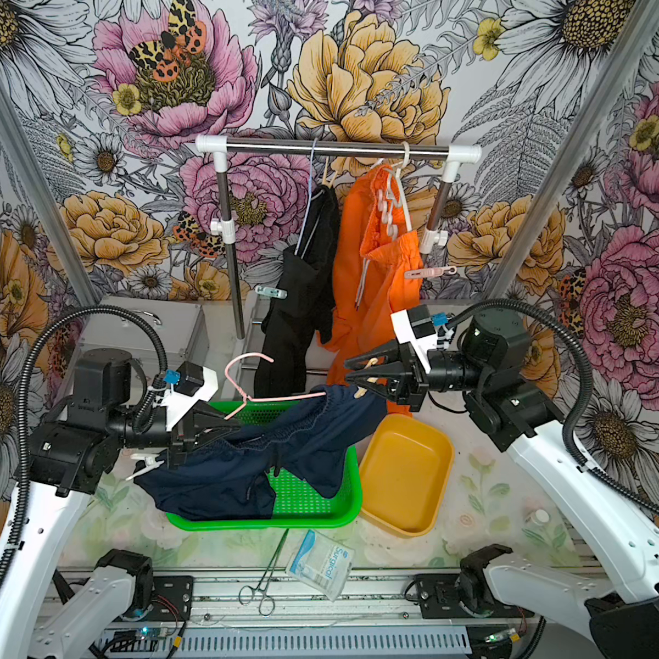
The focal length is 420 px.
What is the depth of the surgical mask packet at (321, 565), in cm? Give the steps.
Edges: (294, 552), (348, 578)
True size ≈ 10.7 cm
Apparent size = √((348 − 294)² + (578 − 552)²) = 60 px
Depth = focal length × true size ÷ apparent size = 420 × 10.7 ÷ 60 = 74.9 cm
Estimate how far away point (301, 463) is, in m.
0.881
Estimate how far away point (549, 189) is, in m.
0.971
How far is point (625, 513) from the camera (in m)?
0.429
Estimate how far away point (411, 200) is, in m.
1.019
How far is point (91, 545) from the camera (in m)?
0.814
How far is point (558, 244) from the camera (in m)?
0.982
